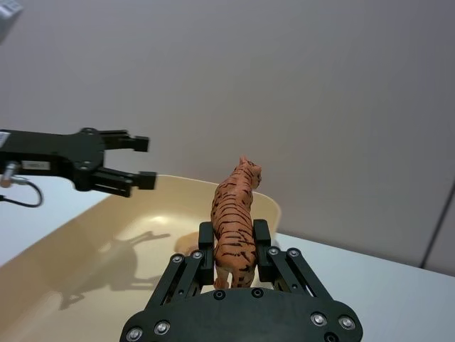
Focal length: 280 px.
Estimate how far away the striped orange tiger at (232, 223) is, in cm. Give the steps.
Real span ≈ 2.5 cm
Edges: (211, 222), (252, 224)
Span in pixels = √((252 − 211)² + (224 − 222)²) = 41 px
Distance = focal length × real span ÷ span in pixels = 280 × 2.5 ÷ 41 = 17.1 cm
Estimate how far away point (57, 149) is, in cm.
27.4
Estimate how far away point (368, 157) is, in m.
0.370
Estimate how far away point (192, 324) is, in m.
0.104
